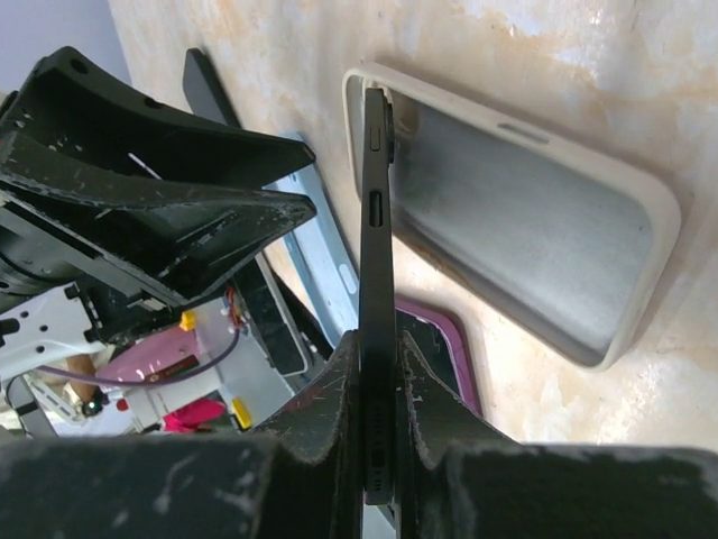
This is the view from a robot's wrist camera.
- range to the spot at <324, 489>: 0.05 m
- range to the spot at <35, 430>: 0.87 m
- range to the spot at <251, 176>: 0.27 m
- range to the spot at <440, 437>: 0.07 m
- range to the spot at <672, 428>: 0.16 m
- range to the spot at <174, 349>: 0.97 m
